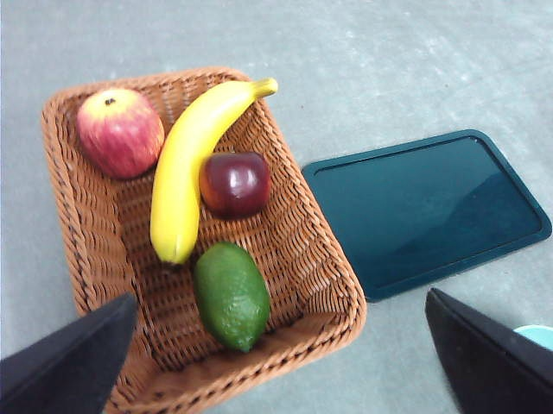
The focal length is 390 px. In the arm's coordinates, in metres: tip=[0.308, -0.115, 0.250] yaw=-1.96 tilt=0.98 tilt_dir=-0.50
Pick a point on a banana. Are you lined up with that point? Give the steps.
Banana: at (193, 138)
Spot straight below the gripper: (245, 395)
Offset right in the image ≈ -0.059 m
Offset up in the image ≈ 0.206 m
Image right, in the arm's axes = (cos(yaw), sin(yaw)) = (cos(-1.96), sin(-1.96)) = (-0.379, -0.925)
Image up, in the arm's axes = (-sin(yaw), cos(yaw)) = (0.925, -0.379)
Move = offset right * image right + offset up * image up = -0.059 * (-0.379, -0.925) + 0.206 * (0.925, -0.379) = (0.213, -0.023) m
Target = tip + move = (0.308, -0.115) + (0.213, -0.023) = (0.521, -0.138) m
Distance to move = sqrt(0.213^2 + (-0.023)^2) = 0.214 m
Lined up (within 0.02 m)? 0.214 >= 0.02, so no
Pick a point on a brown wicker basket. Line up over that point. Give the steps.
Brown wicker basket: at (177, 370)
Spot straight below the gripper: (245, 395)
Offset right in the image ≈ -0.049 m
Offset up in the image ≈ 0.024 m
Image right, in the arm's axes = (cos(yaw), sin(yaw)) = (cos(-1.96), sin(-1.96)) = (-0.379, -0.925)
Image up, in the arm's axes = (-sin(yaw), cos(yaw)) = (0.925, -0.379)
Move = offset right * image right + offset up * image up = -0.049 * (-0.379, -0.925) + 0.024 * (0.925, -0.379) = (0.041, 0.036) m
Target = tip + move = (0.308, -0.115) + (0.041, 0.036) = (0.349, -0.079) m
Distance to move = sqrt(0.041^2 + 0.036^2) = 0.055 m
Lined up already (within 0.02 m)? 0.055 >= 0.02, so no
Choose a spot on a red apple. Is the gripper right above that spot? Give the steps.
Red apple: at (119, 127)
Spot straight below the gripper: (245, 395)
Offset right in the image ≈ -0.115 m
Offset up in the image ≈ 0.193 m
Image right, in the arm's axes = (cos(yaw), sin(yaw)) = (cos(-1.96), sin(-1.96)) = (-0.379, -0.925)
Image up, in the arm's axes = (-sin(yaw), cos(yaw)) = (0.925, -0.379)
Move = offset right * image right + offset up * image up = -0.115 * (-0.379, -0.925) + 0.193 * (0.925, -0.379) = (0.222, 0.033) m
Target = tip + move = (0.308, -0.115) + (0.222, 0.033) = (0.530, -0.082) m
Distance to move = sqrt(0.222^2 + 0.033^2) = 0.224 m
Lined up (within 0.02 m)? 0.224 >= 0.02, so no
